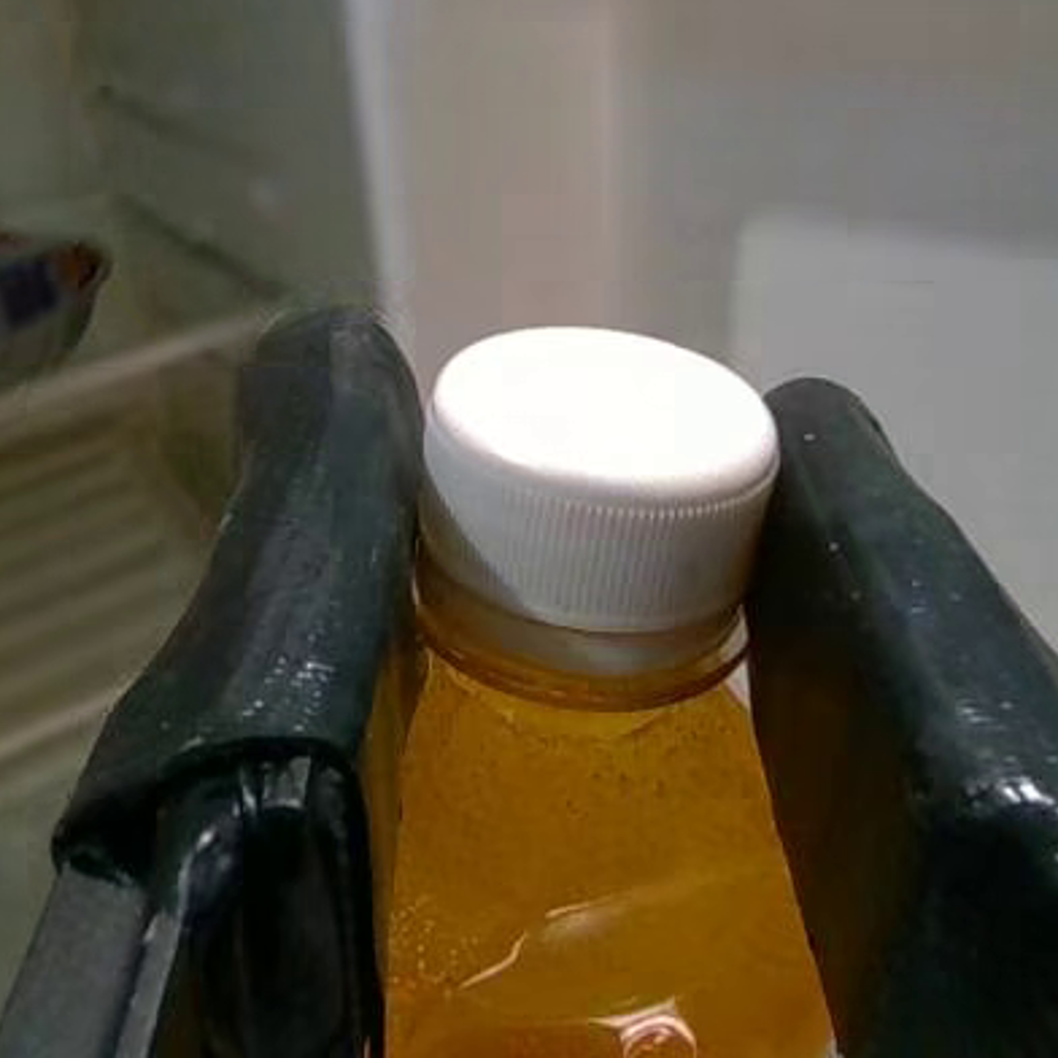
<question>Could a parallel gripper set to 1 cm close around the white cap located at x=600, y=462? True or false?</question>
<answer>false</answer>
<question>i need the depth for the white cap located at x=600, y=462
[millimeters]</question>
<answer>76 mm</answer>
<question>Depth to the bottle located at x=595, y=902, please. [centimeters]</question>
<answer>9.4 cm</answer>
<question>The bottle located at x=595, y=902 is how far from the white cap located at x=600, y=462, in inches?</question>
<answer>1.7 in</answer>
